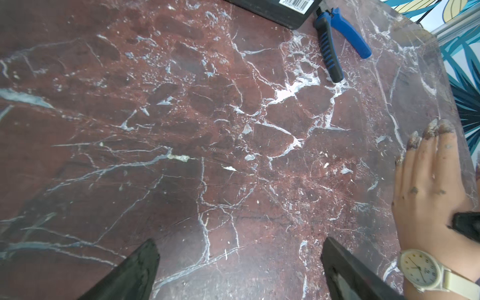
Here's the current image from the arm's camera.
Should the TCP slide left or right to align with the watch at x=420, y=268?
right
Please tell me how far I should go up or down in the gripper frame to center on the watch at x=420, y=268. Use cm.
9.9 cm down
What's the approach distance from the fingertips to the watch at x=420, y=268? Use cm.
about 4.3 cm
